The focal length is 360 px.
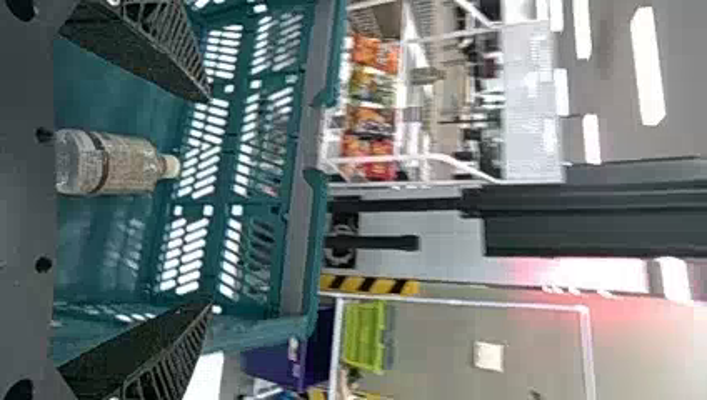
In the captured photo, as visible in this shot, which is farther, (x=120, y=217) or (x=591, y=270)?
(x=591, y=270)

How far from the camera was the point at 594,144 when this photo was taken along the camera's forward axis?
515.6cm

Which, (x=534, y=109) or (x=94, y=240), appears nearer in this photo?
(x=94, y=240)

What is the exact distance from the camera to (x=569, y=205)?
3.912 ft

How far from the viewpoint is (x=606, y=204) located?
3.782 feet

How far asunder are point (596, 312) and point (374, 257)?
3.848 ft

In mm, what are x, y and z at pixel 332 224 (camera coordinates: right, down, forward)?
(-170, 167, 2354)

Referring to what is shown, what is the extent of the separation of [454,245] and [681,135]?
2580 millimetres

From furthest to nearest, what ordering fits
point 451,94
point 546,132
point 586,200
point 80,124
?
point 451,94, point 546,132, point 586,200, point 80,124

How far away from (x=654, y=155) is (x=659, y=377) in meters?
2.802

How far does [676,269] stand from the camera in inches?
109.56

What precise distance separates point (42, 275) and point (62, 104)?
15.46 inches

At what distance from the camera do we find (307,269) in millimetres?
387

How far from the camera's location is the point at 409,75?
1442mm

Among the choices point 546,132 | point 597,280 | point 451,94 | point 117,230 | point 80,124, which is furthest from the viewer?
point 451,94

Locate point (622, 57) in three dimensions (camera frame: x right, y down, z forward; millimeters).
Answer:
(3129, -1674, 4253)

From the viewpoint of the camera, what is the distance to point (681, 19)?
3135 millimetres

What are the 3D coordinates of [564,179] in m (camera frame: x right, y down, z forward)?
(0.726, -0.068, 1.272)

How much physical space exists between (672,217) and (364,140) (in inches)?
42.26

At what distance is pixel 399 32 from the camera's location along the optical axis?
85.88 inches

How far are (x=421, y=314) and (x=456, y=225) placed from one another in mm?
535

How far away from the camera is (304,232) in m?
0.398

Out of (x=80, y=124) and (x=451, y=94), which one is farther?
(x=451, y=94)
